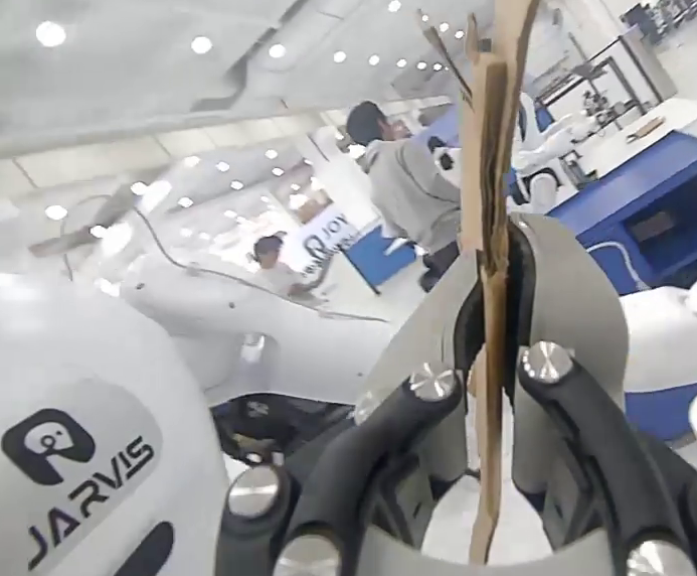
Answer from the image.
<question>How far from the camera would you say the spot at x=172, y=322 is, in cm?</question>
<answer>Approximately 48.2cm.</answer>
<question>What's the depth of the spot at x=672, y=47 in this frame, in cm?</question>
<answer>Approximately 463.8cm.</answer>
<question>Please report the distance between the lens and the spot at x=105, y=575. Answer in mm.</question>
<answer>About 242mm.</answer>
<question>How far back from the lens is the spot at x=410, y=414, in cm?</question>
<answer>Somewhere near 8.2cm.</answer>
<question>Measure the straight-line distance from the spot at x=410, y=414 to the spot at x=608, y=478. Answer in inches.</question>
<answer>About 1.3in apart.</answer>
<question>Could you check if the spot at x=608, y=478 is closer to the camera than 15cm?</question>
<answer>Yep.</answer>
